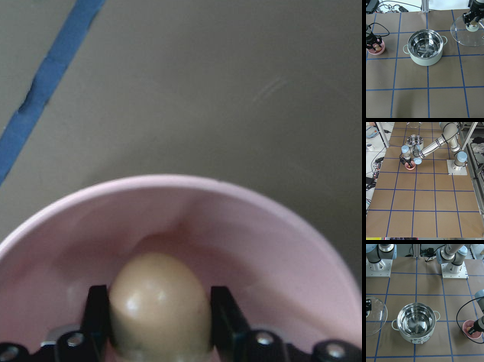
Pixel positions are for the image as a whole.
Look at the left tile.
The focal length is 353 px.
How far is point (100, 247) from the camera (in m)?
0.153
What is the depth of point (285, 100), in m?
0.149
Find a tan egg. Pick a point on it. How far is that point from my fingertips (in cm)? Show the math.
Where the fingertips would meet: at (158, 306), depth: about 16.0 cm
Tan egg: at (159, 305), depth: about 12.9 cm
Ahead = object depth - fingertip depth = 12.9 - 16.0 = -3.1 cm
Right of the fingertips: about -0.2 cm
Down from the fingertips: about -1.2 cm
Total distance = sqrt(ahead^2 + right^2 + down^2) = sqrt((-3.1)^2 + (-0.2)^2 + (-1.2)^2) = 3.3 cm
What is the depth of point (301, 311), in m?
0.130
